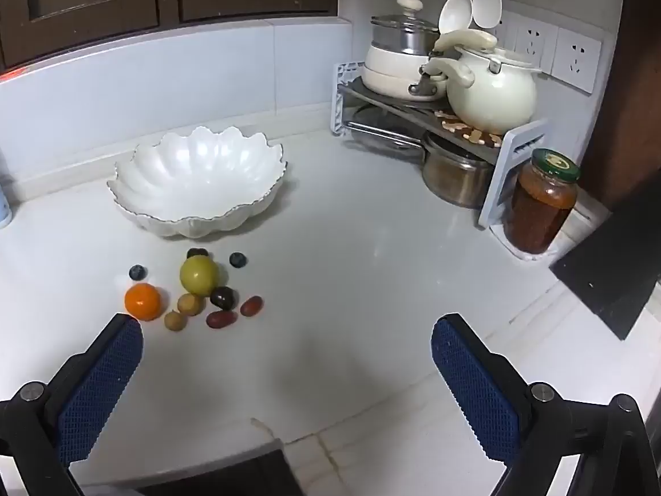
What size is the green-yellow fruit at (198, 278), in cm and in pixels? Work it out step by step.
Real span ≈ 4.7 cm
Edges: (198, 295), (200, 255)
Span in the image = √((200 - 198)² + (295 - 255)²) = 40 px
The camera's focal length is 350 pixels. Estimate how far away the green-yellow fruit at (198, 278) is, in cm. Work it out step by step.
Distance from the camera = focal length · real span / span in the image = 350 · 4.7 / 40 = 41.1 cm
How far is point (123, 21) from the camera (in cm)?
56.5
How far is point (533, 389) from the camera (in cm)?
6.0
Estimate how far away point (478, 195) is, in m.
0.535
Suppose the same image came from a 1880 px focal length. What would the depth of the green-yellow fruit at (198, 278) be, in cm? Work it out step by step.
Distance from the camera = focal length · real span / span in the image = 1880 · 4.7 / 40 = 220.9 cm
